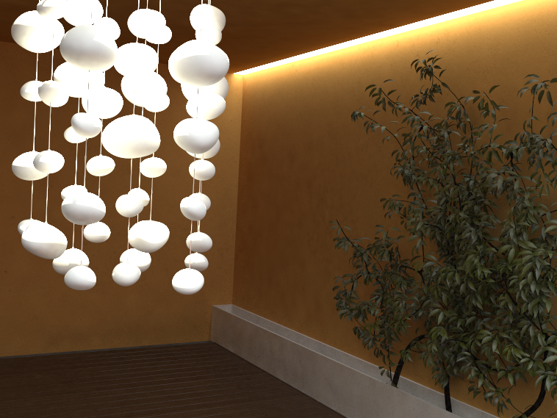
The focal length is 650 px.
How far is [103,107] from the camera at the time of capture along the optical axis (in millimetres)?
1832

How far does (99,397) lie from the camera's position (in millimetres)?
5174

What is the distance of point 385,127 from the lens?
481cm

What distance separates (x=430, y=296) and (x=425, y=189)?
99 centimetres

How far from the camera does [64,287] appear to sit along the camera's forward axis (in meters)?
6.44

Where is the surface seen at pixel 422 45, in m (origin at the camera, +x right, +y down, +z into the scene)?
(1.06, -1.20, 4.83)

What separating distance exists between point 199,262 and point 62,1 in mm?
869

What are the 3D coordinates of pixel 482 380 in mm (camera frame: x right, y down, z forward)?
(1183, 995, 3846)

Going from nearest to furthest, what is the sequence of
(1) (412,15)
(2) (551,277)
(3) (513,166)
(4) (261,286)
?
(2) (551,277), (3) (513,166), (1) (412,15), (4) (261,286)

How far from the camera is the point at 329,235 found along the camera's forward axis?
5790mm

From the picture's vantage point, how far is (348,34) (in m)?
5.18

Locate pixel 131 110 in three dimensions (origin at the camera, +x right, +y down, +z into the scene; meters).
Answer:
(-1.52, -1.02, 6.68)

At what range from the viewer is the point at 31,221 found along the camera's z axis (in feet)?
6.00

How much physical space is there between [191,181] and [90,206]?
5.55 m

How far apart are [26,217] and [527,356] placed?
468 centimetres

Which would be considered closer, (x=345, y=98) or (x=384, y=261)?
(x=384, y=261)

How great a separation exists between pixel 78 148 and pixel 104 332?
75.3 inches

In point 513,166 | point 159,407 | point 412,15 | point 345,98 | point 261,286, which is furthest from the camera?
point 261,286

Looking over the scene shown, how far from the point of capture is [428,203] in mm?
4734

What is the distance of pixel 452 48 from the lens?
15.0ft

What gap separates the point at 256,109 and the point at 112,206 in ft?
6.04

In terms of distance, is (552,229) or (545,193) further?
(545,193)
